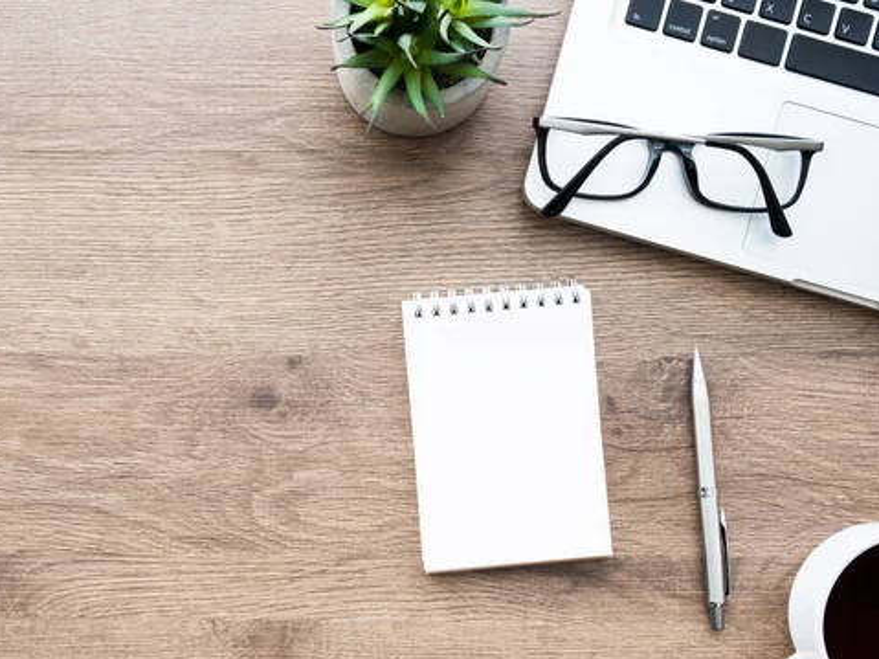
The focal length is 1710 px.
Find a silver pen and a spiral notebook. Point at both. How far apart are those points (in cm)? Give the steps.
Silver pen: pixel (711, 505), depth: about 84.8 cm
Spiral notebook: pixel (505, 428), depth: about 85.0 cm
Difference across the image: about 10.9 cm
Depth difference = 85.0 - 84.8 = 0.2 cm
Distance = sqrt(difference across the image^2 + depth difference^2) = sqrt(10.9^2 + 0.2^2) = 10.9 cm
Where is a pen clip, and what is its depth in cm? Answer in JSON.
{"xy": [725, 551], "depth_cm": 85.1}
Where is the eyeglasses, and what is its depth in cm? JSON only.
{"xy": [700, 156], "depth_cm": 84.3}
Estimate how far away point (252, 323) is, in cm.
86.2
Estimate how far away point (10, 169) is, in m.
0.87
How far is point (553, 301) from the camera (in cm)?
85.0
